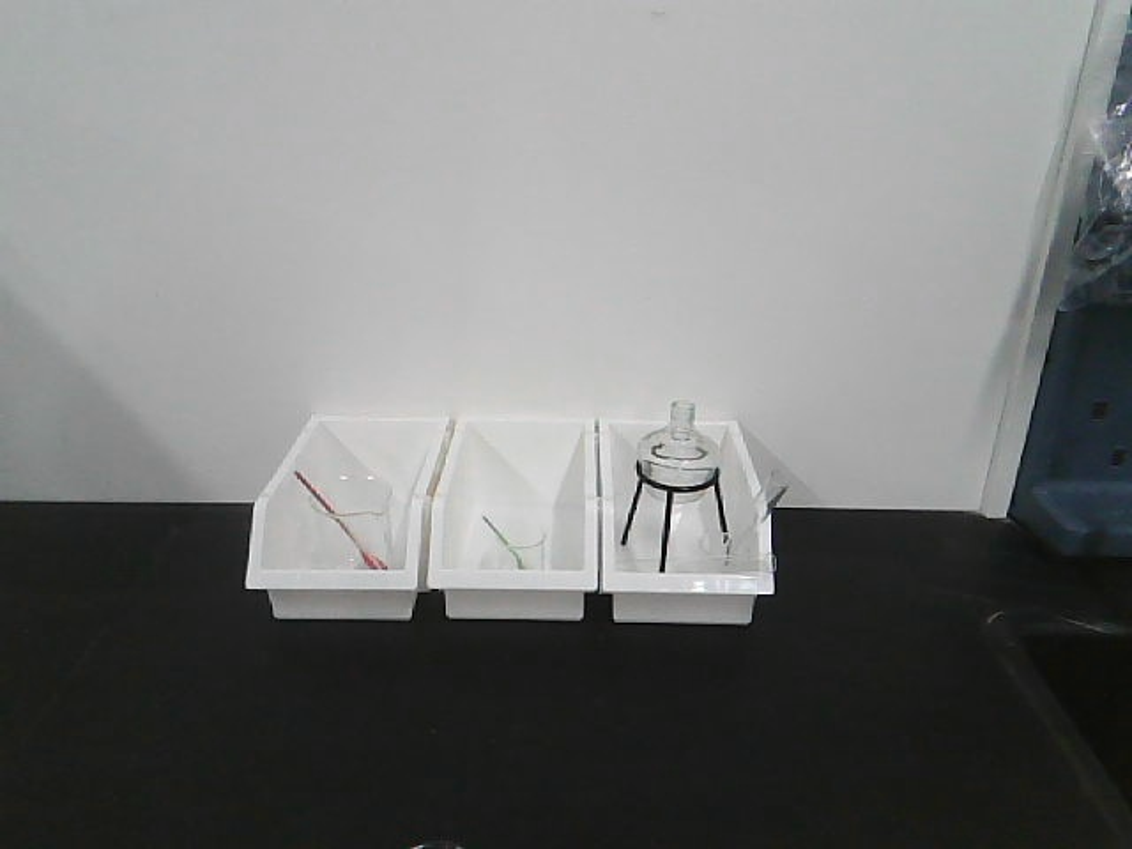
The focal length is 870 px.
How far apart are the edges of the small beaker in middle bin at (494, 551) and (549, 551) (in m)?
0.058
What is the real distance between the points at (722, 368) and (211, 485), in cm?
60.4
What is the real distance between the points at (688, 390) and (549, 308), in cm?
17.7
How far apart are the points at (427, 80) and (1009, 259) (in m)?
0.612
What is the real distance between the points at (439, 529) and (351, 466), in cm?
22.4
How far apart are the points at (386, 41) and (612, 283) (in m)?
0.318
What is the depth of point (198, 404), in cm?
97.4
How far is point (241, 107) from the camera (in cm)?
84.7
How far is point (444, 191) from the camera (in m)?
0.872
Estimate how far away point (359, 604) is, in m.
0.814
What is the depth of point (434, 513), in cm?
80.6
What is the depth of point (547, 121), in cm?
84.1
